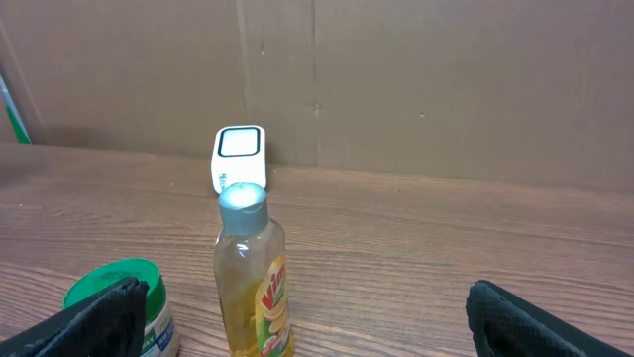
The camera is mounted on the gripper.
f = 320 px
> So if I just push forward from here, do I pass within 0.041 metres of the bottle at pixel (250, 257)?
No
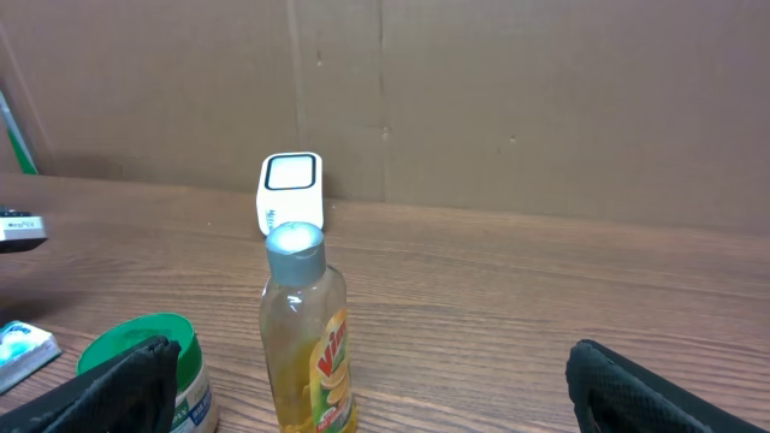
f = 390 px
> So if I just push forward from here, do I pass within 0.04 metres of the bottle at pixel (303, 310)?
No
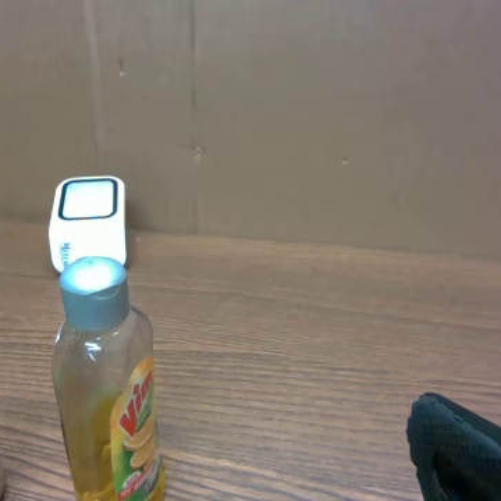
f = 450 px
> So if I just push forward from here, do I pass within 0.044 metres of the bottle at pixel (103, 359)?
No
